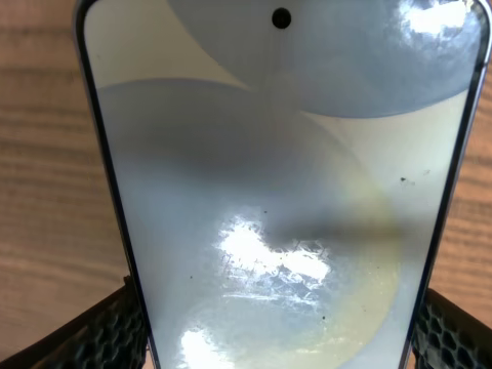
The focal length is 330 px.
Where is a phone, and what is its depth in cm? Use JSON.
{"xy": [282, 107], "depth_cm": 6.4}
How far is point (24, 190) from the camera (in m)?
0.138
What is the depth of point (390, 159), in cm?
6.8
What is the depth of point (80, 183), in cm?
13.8
